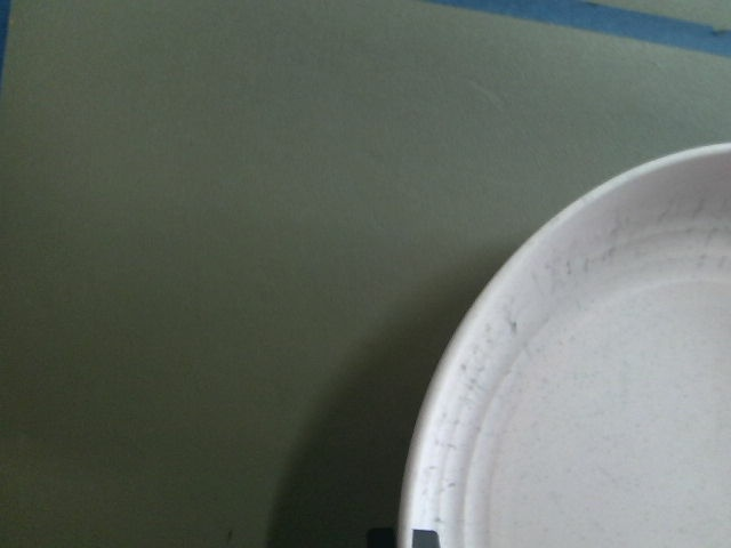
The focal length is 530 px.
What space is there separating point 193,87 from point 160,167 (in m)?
0.027

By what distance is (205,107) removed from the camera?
0.168 m

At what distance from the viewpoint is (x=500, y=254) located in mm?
179

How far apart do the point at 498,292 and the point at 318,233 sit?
6.1cm

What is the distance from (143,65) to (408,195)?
0.093 metres

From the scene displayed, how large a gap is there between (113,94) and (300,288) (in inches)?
3.30

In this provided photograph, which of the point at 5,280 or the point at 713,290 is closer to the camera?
the point at 5,280

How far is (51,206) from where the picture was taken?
164 millimetres

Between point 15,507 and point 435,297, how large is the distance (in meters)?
0.148

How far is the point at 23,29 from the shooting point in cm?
16.2

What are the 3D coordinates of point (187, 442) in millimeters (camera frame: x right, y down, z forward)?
(-57, 53, 169)

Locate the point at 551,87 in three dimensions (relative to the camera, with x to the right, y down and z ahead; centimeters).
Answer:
(6.3, -6.4, 18.0)

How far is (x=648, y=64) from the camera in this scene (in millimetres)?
184

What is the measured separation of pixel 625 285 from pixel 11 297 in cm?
19.7

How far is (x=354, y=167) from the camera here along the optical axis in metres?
0.173

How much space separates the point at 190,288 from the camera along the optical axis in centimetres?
16.9

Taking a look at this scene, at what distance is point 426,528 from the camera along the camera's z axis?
162 mm

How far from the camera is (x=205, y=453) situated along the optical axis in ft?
0.558

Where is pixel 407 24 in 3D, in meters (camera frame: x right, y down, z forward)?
(0.014, -0.083, 0.174)
